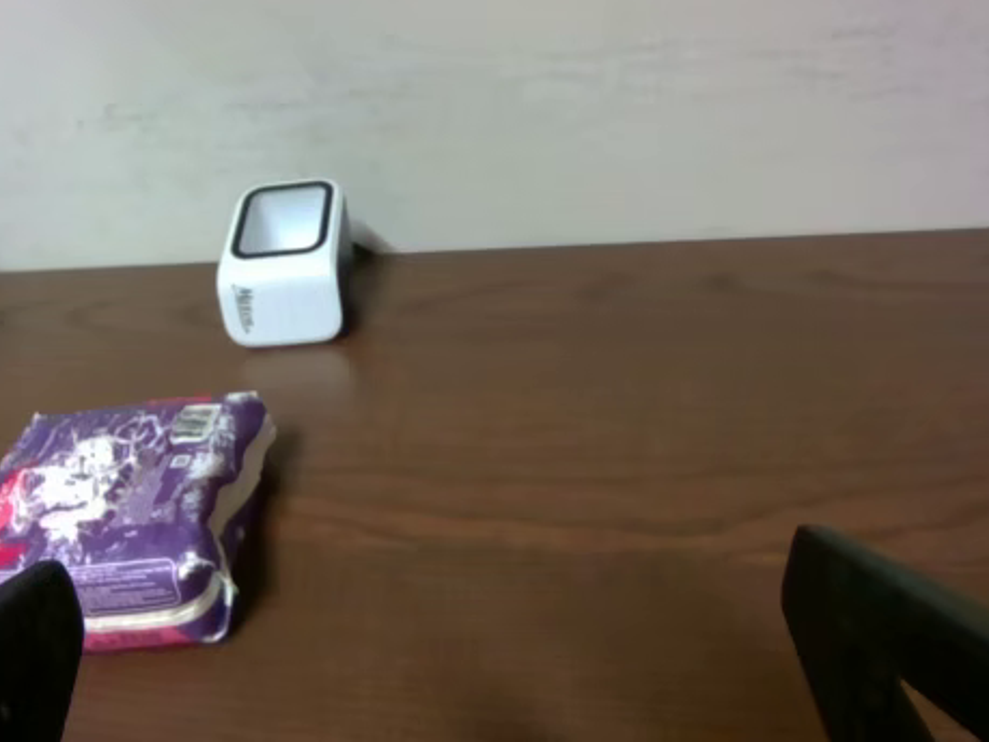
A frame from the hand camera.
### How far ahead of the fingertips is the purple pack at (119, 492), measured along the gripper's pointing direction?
About 0.175 m

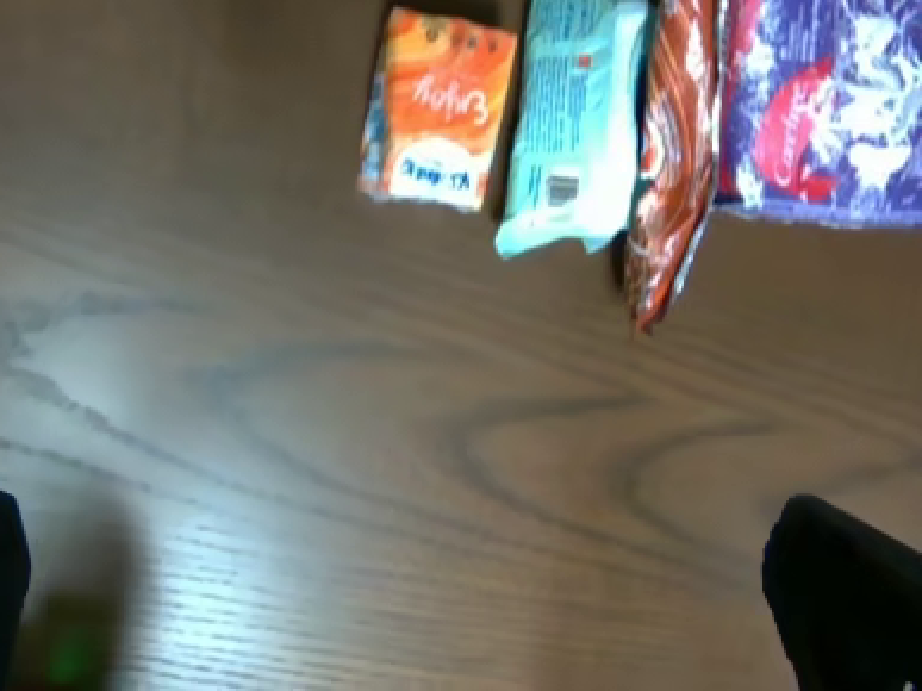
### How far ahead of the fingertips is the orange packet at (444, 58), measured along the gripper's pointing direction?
About 0.242 m

